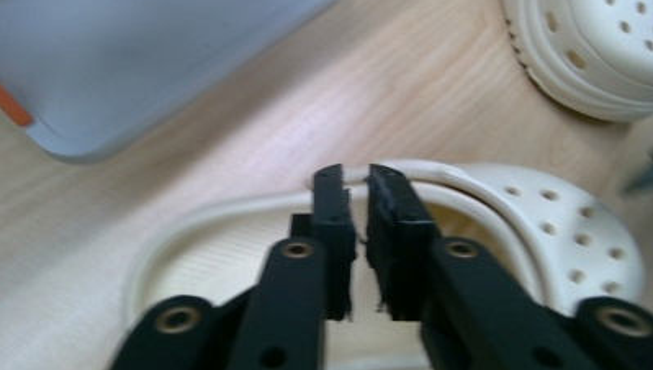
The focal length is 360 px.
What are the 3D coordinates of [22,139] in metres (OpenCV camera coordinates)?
(-0.162, -0.024, 0.185)

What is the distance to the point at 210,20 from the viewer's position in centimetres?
23.1

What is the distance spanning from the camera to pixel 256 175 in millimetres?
214

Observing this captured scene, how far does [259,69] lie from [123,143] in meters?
0.10

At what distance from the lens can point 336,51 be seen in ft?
0.86

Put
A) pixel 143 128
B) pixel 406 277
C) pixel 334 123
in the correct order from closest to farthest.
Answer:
pixel 406 277
pixel 143 128
pixel 334 123

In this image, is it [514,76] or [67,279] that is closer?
[67,279]

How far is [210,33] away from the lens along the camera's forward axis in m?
0.23

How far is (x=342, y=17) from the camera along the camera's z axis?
274 millimetres

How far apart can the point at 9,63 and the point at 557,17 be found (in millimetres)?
374

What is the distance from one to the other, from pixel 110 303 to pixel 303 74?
179 mm

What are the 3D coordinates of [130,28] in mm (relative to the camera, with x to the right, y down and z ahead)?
(-120, -95, 215)

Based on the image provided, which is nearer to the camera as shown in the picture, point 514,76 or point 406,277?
point 406,277

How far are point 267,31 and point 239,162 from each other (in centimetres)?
9.5

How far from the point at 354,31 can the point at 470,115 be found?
110 mm

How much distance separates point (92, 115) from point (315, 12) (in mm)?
164

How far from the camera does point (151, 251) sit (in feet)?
0.58

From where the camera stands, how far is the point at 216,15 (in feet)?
0.76

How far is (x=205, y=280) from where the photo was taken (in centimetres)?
17.7

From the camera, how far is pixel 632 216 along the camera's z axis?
28.6 cm

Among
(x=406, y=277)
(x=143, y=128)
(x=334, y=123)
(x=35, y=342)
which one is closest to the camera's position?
(x=406, y=277)

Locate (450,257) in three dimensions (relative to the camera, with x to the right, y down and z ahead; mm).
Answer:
(25, 15, 72)
